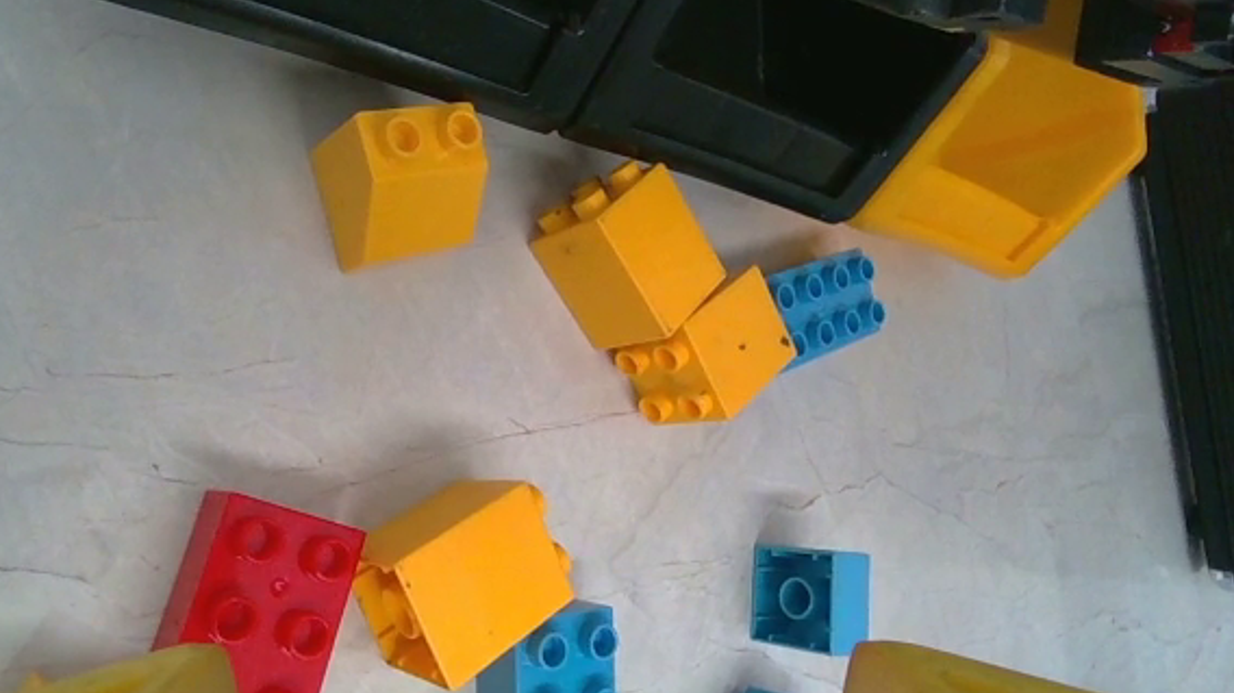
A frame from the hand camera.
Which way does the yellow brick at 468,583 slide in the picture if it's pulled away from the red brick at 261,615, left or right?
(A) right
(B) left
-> A
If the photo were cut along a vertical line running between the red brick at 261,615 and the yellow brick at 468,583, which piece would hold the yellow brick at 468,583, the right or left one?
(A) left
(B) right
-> B
